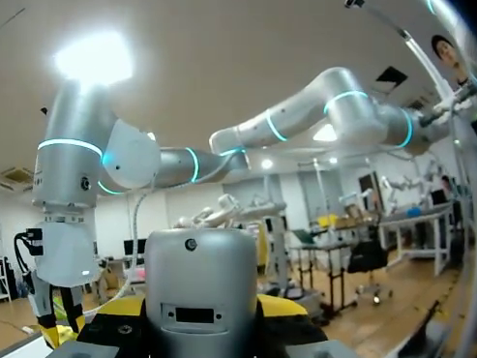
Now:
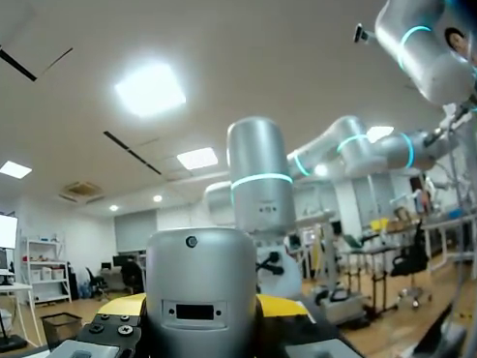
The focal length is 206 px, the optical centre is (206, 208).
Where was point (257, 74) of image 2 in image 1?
[214, 53]
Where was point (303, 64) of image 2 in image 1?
[266, 49]
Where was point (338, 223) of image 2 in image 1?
[284, 217]
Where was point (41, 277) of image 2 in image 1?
out of view
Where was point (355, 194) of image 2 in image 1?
[303, 190]
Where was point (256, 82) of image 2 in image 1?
[212, 63]
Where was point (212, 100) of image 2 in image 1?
[160, 78]
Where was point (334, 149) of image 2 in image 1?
[319, 109]
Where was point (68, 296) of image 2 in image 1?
[7, 295]
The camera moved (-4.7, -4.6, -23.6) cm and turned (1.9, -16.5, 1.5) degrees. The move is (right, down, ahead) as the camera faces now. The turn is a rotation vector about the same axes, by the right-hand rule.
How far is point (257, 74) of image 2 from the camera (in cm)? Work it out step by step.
Same point in image 1: (214, 53)
Lens distortion: too large to triangulate
Depth by eye ≈ 180.0 cm
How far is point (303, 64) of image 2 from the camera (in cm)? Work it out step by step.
Same point in image 1: (266, 49)
Lens distortion: too large to triangulate
Depth by eye ≈ 160.7 cm
